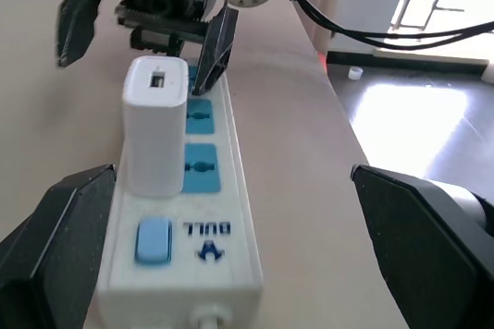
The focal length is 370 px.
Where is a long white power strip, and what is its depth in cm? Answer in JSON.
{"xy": [195, 232], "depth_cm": 14.2}
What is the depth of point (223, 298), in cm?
13.1
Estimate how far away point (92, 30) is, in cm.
23.0
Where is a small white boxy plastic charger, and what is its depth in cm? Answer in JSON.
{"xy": [155, 125], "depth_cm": 13.3}
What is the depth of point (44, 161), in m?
0.211
